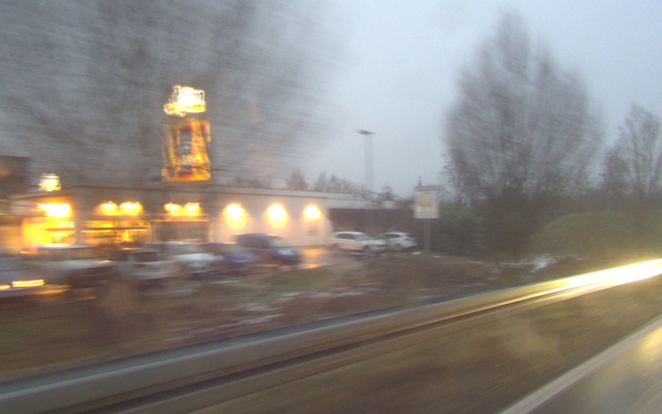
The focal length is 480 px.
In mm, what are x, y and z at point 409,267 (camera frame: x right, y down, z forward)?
(4076, 3076, 26048)

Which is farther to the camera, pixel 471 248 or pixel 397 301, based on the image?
pixel 471 248

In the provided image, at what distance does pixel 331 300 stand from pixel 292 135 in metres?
9.39

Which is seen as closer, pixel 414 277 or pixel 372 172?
pixel 414 277

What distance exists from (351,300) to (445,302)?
3.55 metres

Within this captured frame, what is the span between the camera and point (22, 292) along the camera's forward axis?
13388 millimetres

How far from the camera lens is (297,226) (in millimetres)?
43985

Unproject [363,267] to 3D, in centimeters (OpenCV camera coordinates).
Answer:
(182, 340, 2825)

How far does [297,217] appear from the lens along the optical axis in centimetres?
4407

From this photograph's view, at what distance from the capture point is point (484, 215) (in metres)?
14.0

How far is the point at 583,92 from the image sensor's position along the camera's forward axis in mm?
12893

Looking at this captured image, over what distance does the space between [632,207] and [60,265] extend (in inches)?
923

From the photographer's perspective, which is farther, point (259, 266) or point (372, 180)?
point (372, 180)

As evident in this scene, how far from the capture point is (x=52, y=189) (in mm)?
5004

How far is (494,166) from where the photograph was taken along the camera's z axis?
12.6 meters

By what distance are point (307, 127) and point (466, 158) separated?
25.8ft

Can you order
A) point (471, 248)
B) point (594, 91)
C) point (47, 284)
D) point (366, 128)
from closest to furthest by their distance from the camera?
point (47, 284), point (594, 91), point (366, 128), point (471, 248)

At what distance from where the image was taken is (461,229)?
133ft

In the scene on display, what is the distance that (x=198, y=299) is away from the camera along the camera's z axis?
16.9 metres

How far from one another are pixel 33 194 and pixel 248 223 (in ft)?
112

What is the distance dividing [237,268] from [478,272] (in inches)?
517

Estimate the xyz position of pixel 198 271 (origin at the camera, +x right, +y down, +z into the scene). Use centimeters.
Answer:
(-581, 272, 2050)

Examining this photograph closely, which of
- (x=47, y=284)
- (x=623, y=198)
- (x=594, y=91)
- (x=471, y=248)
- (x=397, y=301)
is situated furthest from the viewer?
(x=471, y=248)
